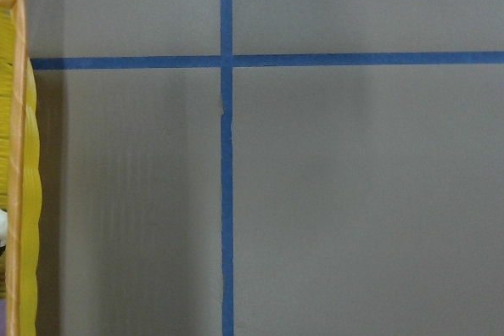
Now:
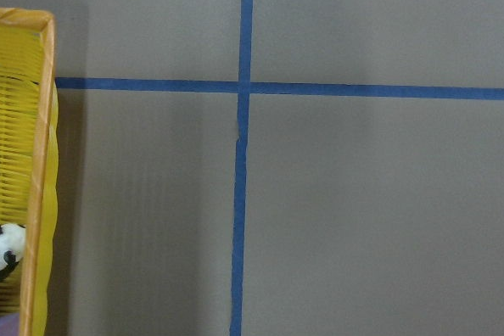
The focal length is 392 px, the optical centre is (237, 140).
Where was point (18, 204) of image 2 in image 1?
[1, 189]
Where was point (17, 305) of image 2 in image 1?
[5, 289]
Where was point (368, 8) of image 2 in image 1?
out of view
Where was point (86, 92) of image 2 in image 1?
[65, 72]
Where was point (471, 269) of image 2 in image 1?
[463, 236]
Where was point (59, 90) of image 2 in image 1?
[37, 71]
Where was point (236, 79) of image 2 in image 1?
[218, 52]
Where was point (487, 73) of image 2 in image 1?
[476, 36]
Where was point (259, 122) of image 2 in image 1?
[243, 96]
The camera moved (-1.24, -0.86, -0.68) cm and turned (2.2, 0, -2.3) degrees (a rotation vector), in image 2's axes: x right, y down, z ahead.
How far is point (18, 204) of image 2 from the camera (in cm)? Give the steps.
Match in image 1: (1, 189)
Lens distortion: small
Corrected for the turn = (1, 189) rotated by (-2.2, 0, 2.3) degrees = (-2, 195)
Disparity in x = -2 - 18 = -20 px
Pixels from centre = -2 - 237 = -239 px
Depth = (focal length * move right - pixels from centre * move ahead) / disparity = (392 * (-1.24) - (-239) * (-0.68)) / (-20) = (-486.08 - 162.52) / (-20) = -648.6 / (-20) = 32.4 cm
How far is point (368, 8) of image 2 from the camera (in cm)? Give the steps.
Match in image 1: out of view, so can't triangulate
Depth ~ 34.3 cm
